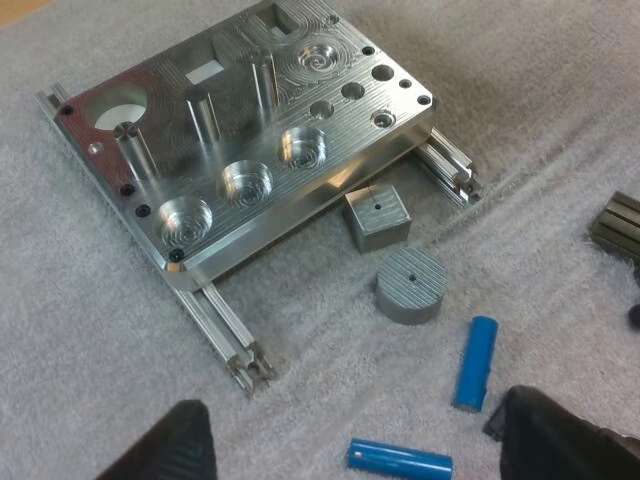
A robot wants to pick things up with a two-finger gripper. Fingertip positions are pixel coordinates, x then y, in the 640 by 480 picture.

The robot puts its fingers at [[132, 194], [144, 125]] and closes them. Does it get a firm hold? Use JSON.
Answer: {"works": true}

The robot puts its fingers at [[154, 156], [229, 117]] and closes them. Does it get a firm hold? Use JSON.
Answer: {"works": false, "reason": "finger_hits_object"}

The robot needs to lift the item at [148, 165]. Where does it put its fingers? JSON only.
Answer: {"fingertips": [[111, 169], [164, 148]]}

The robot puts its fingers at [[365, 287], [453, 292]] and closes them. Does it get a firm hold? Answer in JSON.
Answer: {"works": true}

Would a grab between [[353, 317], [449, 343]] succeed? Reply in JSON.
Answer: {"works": false, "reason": "slips"}

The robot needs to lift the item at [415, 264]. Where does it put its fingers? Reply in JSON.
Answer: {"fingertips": [[363, 280], [456, 301]]}

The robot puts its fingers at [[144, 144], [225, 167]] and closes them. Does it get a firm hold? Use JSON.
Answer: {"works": false, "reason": "misses"}

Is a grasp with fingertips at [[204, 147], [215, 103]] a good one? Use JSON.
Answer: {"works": true}

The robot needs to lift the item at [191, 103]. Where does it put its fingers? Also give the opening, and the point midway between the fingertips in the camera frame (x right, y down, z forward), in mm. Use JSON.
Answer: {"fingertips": [[187, 144], [227, 108]], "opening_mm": 42, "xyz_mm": [-91, -91, 445]}

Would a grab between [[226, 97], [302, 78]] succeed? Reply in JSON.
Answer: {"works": true}

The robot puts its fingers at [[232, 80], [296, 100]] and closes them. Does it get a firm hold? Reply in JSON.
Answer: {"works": true}

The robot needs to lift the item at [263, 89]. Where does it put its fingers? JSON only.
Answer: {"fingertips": [[229, 103], [300, 76]]}

